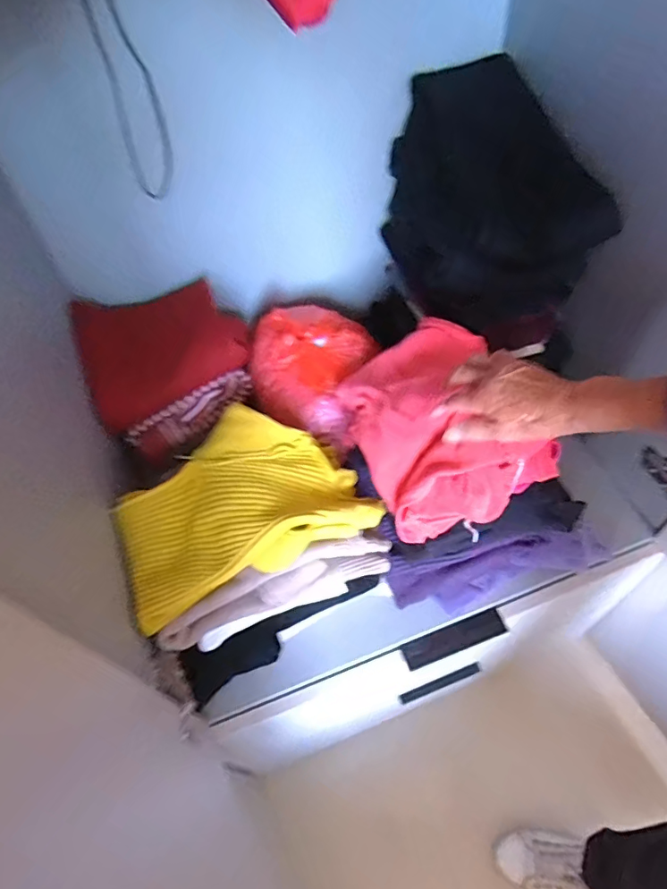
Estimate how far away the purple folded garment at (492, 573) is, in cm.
67.9
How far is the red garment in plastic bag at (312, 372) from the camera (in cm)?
79.2
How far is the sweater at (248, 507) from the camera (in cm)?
59.7
